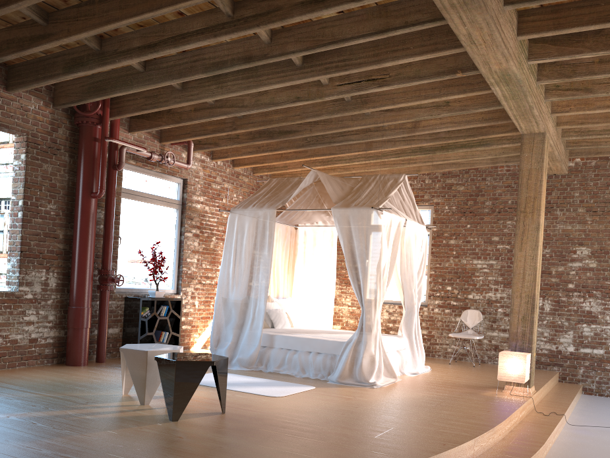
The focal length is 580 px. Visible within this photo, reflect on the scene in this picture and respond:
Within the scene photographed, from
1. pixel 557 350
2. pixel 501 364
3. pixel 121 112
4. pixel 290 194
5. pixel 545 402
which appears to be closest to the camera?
pixel 501 364

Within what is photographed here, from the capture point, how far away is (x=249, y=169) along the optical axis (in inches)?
421

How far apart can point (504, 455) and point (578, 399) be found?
4151 mm

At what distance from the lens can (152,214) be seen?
873 centimetres

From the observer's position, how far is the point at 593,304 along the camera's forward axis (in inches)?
345

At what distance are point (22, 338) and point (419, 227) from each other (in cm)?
523

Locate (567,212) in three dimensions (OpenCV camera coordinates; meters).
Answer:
(4.16, -0.27, 9.14)

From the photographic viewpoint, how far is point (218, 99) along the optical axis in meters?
7.51

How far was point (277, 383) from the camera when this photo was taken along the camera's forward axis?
21.3ft

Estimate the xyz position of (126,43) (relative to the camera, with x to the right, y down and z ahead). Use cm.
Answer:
(-171, -176, 586)

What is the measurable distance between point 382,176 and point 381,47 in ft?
7.58

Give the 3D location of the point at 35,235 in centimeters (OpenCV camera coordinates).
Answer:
(-315, 9, 698)

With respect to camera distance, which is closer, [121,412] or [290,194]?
[121,412]

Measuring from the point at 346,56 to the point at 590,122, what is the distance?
3.58 metres

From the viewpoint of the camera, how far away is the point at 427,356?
9985 millimetres

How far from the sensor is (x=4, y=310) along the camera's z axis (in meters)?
6.62

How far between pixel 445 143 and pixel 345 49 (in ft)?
11.6

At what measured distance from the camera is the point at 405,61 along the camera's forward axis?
571 cm

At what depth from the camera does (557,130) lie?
25.6 ft

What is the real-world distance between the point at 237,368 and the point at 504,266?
4.83 m

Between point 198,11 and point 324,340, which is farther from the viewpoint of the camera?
point 324,340

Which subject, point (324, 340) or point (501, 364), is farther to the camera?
point (324, 340)

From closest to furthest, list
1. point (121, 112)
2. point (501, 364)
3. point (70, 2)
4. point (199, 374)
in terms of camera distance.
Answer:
point (199, 374)
point (70, 2)
point (501, 364)
point (121, 112)
